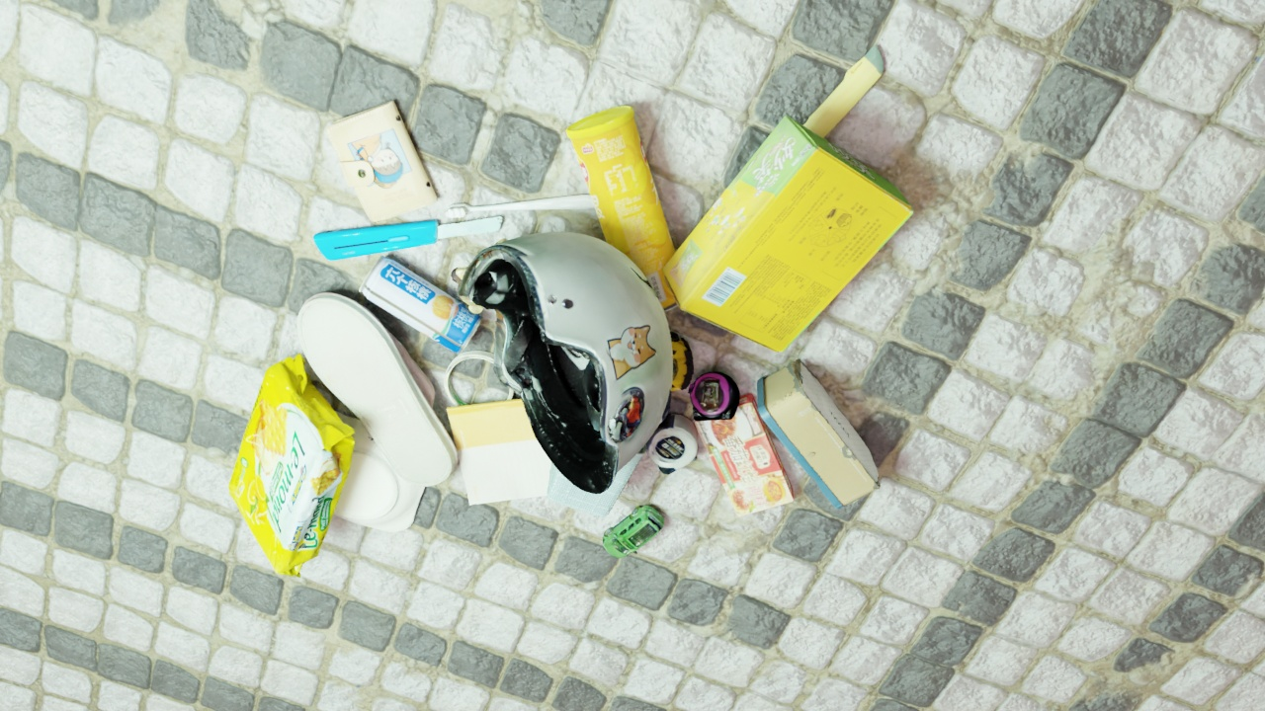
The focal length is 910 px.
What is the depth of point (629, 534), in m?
1.16
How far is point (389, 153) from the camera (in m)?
0.97
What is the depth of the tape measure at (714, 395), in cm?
105.5
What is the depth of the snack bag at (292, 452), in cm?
111.4
